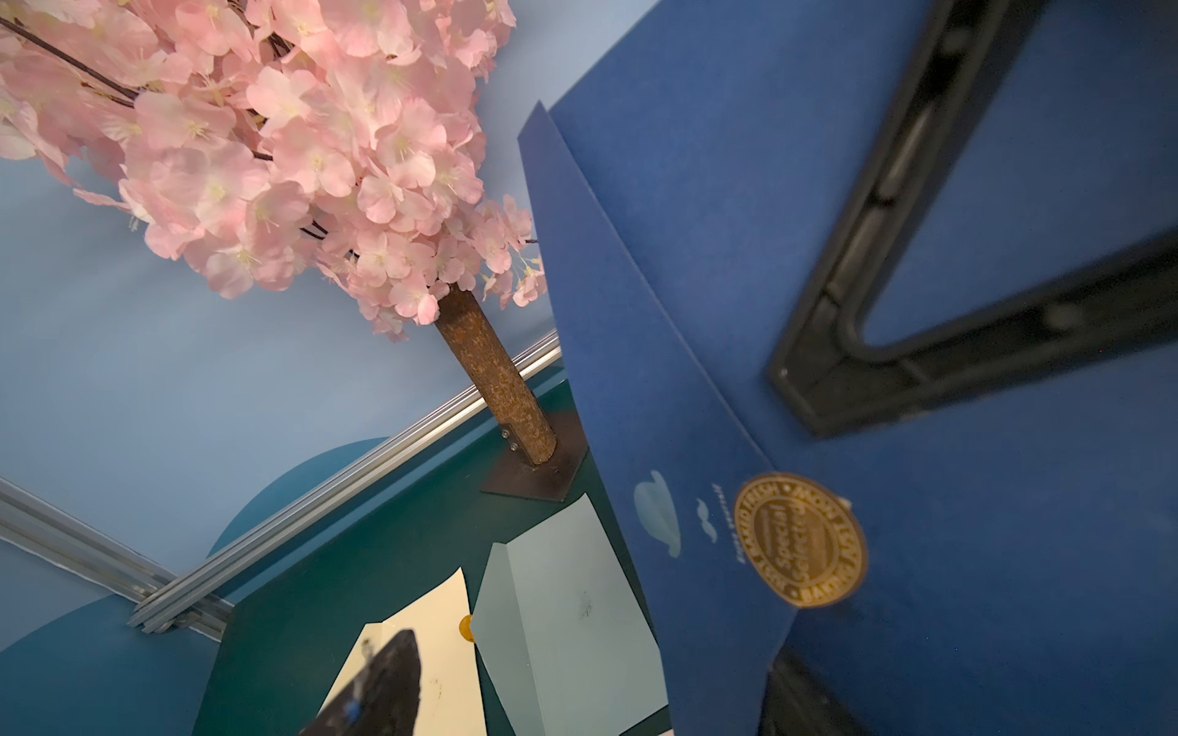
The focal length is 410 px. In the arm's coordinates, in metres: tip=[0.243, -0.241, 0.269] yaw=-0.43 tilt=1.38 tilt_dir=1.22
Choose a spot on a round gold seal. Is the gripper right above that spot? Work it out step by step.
Round gold seal: pixel (799, 538)
Going straight down, the gripper lands: below the image
Offset right in the image ≈ 0.048 m
Offset up in the image ≈ -0.001 m
Image right, in the arm's axes = (cos(yaw), sin(yaw)) = (cos(-0.43), sin(-0.43)) = (0.909, -0.417)
Image up, in the arm's axes = (-sin(yaw), cos(yaw)) = (0.417, 0.909)
Move = offset right · image right + offset up · image up = 0.048 · (0.909, -0.417) + (-0.001) · (0.417, 0.909) = (0.043, -0.021) m
New position = tip + move = (0.243, -0.241) + (0.043, -0.021) = (0.286, -0.262) m
Length of the move = √(0.043² + (-0.021)²) = 0.048 m
Lined up (within 0.02 m)? 0.048 ≥ 0.02, so no
